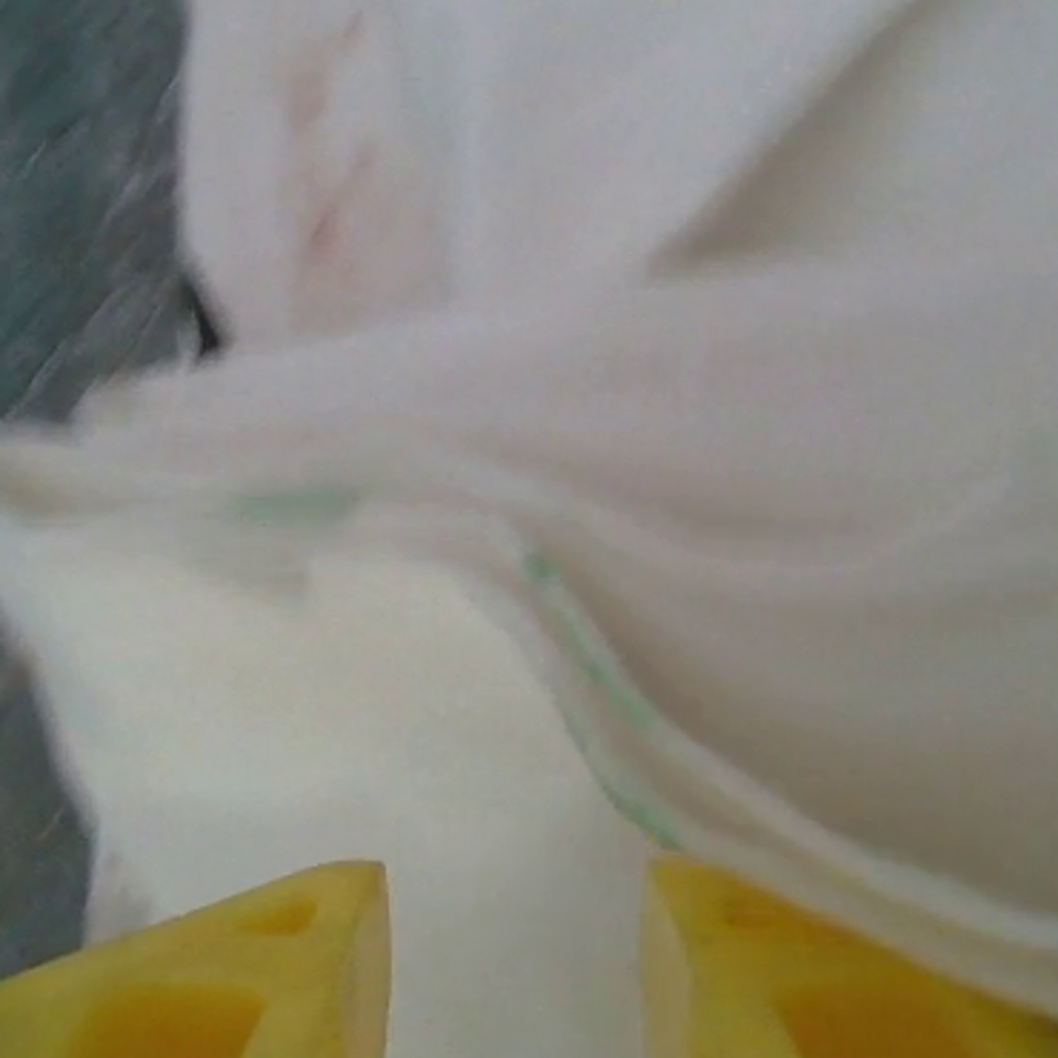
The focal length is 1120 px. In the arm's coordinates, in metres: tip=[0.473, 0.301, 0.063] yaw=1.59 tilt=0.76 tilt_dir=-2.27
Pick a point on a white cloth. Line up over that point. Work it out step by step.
White cloth: pixel (807, 270)
Spot straight below the gripper: (596, 871)
Error right in the image ≈ 0.018 m
Error up in the image ≈ 0.055 m
Image right, in the arm's axes = (cos(yaw), sin(yaw)) = (cos(1.59), sin(1.59)) = (-0.019, 1.000)
Image up, in the arm's axes = (-sin(yaw), cos(yaw)) = (-1.000, -0.019)
Move = error right × image right + error up × image up = 0.018 × (-0.019, 1.000) + 0.055 × (-1.000, -0.019) = (-0.055, 0.017) m
New position = tip + move = (0.473, 0.301) + (-0.055, 0.017) = (0.418, 0.318) m
Distance to move = √((-0.055)² + 0.017²) = 0.058 m
Lined up to begin with (within 0.02 m)? 0.058 ≥ 0.02, so no
